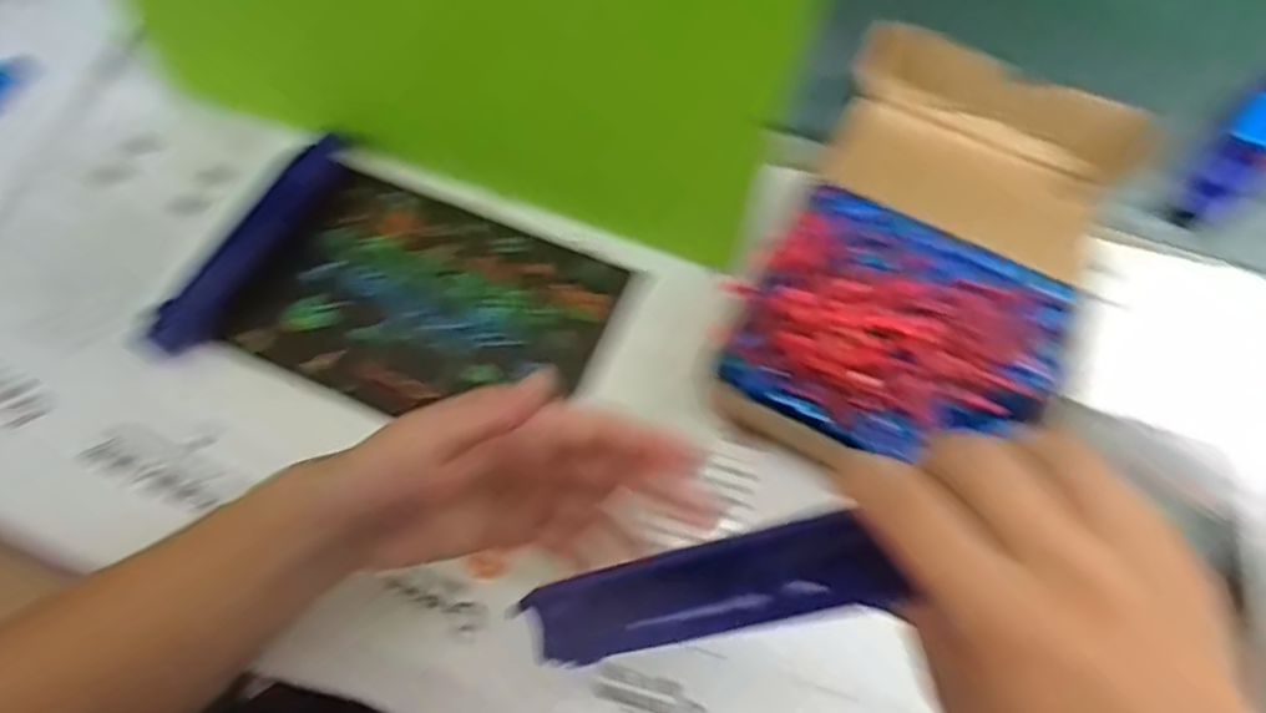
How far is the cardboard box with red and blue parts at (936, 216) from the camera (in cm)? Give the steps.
Endpoints: (993, 59), (820, 464)
Actual span ≈ 25.7 cm
Span in the image = √((993 − 820)² + (464 − 59)²) = 440 px
Focal length ≈ 800 px
Distance from the camera = focal length × actual span ÷ span in the image = 800 × 25.7 ÷ 440 = 46.7 cm
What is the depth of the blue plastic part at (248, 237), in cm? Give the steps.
Endpoints: (350, 140), (161, 349)
Actual span ≈ 16.7 cm
Span in the image = √((350 − 161)² + (349 − 140)²) = 282 px
Distance from the camera = focal length × actual span ÷ span in the image = 800 × 16.7 ÷ 282 = 47.4 cm
